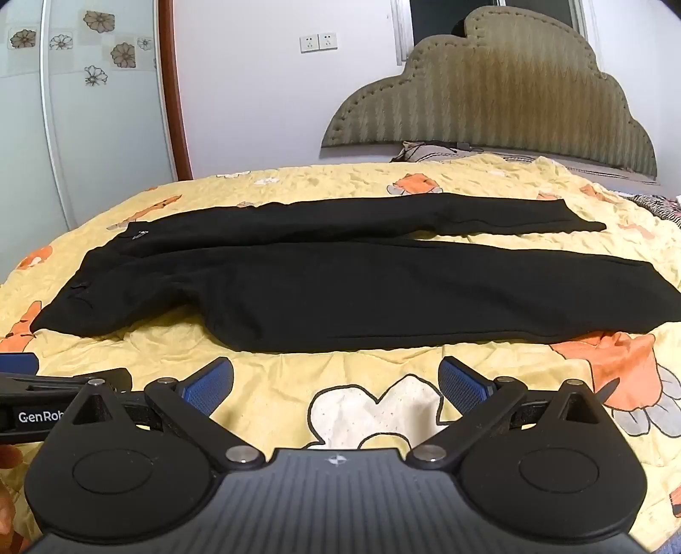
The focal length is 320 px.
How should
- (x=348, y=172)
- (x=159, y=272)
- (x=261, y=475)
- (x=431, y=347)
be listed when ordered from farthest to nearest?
1. (x=348, y=172)
2. (x=159, y=272)
3. (x=431, y=347)
4. (x=261, y=475)

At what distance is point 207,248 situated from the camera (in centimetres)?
35.1

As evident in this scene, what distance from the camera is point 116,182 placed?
1042mm

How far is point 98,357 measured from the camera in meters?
0.206

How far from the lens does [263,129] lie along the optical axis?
4.666ft

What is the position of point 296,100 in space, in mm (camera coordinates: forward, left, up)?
(1342, 219, 908)

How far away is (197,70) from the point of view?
1278 millimetres

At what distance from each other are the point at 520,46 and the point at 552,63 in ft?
0.630

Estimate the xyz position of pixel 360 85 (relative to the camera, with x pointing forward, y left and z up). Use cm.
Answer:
(128.0, -9.1, 94.9)

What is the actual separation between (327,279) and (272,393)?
129 mm

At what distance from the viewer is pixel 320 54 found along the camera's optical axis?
1.222 meters

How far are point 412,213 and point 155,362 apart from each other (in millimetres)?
305

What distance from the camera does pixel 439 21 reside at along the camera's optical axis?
1.121 meters

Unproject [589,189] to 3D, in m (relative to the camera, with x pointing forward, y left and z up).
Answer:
(0.608, -0.640, 0.253)

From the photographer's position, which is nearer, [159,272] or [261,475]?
[261,475]

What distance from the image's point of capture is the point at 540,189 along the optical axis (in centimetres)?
52.2

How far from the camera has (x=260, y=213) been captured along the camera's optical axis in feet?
1.367

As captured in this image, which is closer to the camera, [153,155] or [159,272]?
[159,272]

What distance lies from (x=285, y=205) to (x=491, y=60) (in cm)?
138.9

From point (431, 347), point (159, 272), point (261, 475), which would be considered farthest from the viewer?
point (159, 272)

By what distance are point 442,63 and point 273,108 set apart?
83.7 cm

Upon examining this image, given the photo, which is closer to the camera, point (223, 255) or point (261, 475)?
point (261, 475)

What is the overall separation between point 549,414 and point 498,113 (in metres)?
1.597
